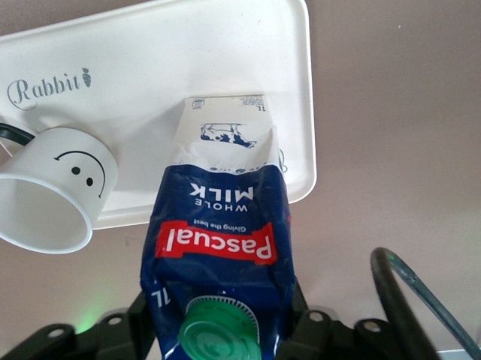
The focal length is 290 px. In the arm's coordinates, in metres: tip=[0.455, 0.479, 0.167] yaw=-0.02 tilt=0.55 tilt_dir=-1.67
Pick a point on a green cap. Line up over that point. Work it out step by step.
Green cap: at (218, 331)
Spot straight below the gripper: (237, 138)
Offset right in the image ≈ 0.001 m
Offset up in the image ≈ 0.025 m (measured in the arm's xy plane; from this camera angle, the point appears below the landing spot)
Image right, in the arm's axes = (cos(yaw), sin(yaw)) = (cos(-0.02), sin(-0.02)) = (1.000, -0.020)
Image up, in the arm's axes = (-sin(yaw), cos(yaw)) = (0.020, 1.000)
Move = offset right × image right + offset up × image up = 0.001 × (1.000, -0.020) + 0.025 × (0.020, 1.000) = (0.002, 0.025) m
New position = tip + move = (0.455, 0.479) + (0.002, 0.025) = (0.457, 0.504) m
Length of the move = √(0.002² + 0.025²) = 0.025 m
Lined up before the move (within 0.02 m)? 0.025 ≥ 0.02, so no
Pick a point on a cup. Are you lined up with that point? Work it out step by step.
Cup: at (57, 183)
Spot straight below the gripper: (237, 138)
Offset right in the image ≈ -0.141 m
Offset up in the image ≈ 0.004 m
Image right, in the arm's axes = (cos(yaw), sin(yaw)) = (cos(-0.02), sin(-0.02)) = (1.000, -0.020)
Image up, in the arm's axes = (-sin(yaw), cos(yaw)) = (0.020, 1.000)
Move = offset right × image right + offset up × image up = -0.141 × (1.000, -0.020) + 0.004 × (0.020, 1.000) = (-0.141, 0.007) m
New position = tip + move = (0.455, 0.479) + (-0.141, 0.007) = (0.314, 0.486) m
Length of the move = √((-0.141)² + 0.007²) = 0.141 m
Lined up (within 0.02 m)? 0.141 ≥ 0.02, so no
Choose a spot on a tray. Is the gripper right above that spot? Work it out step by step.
Tray: at (110, 75)
Spot straight below the gripper: (237, 138)
Offset right in the image ≈ -0.108 m
Offset up in the image ≈ 0.066 m
Image right, in the arm's axes = (cos(yaw), sin(yaw)) = (cos(-0.02), sin(-0.02)) = (1.000, -0.020)
Image up, in the arm's axes = (-sin(yaw), cos(yaw)) = (0.020, 1.000)
Move = offset right × image right + offset up × image up = -0.108 × (1.000, -0.020) + 0.066 × (0.020, 1.000) = (-0.107, 0.068) m
New position = tip + move = (0.455, 0.479) + (-0.107, 0.068) = (0.348, 0.547) m
Length of the move = √((-0.107)² + 0.068²) = 0.127 m
Lined up (within 0.02 m)? 0.127 ≥ 0.02, so no
